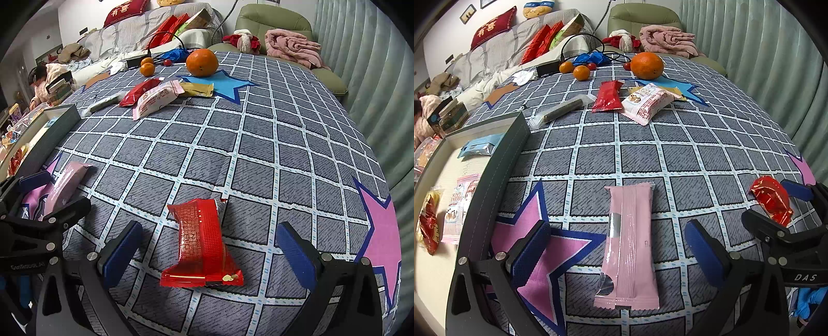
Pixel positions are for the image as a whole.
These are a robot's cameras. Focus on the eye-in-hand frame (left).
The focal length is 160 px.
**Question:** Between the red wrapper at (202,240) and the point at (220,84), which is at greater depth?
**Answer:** The point at (220,84).

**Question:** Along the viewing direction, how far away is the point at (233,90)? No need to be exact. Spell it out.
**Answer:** Twenty-three centimetres.

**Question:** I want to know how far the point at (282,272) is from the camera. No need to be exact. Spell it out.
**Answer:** Nine centimetres.

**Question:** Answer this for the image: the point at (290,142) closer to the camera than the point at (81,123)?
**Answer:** Yes.

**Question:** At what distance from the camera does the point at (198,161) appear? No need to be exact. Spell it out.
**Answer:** Fifteen centimetres.

